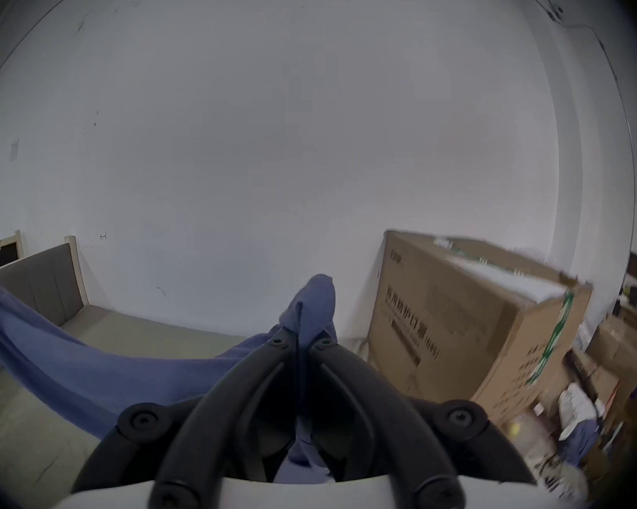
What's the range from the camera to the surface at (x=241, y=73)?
599 millimetres
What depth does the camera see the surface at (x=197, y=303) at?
831 millimetres
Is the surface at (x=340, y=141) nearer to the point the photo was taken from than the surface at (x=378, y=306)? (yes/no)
yes
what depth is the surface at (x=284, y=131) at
686 millimetres
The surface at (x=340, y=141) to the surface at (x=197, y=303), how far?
858 millimetres
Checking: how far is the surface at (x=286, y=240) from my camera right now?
795 millimetres
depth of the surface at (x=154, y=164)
658 millimetres
